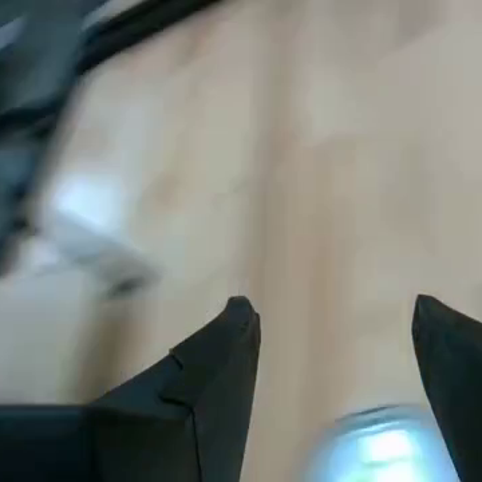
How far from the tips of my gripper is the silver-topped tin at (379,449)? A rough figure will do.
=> Approx. 6 inches
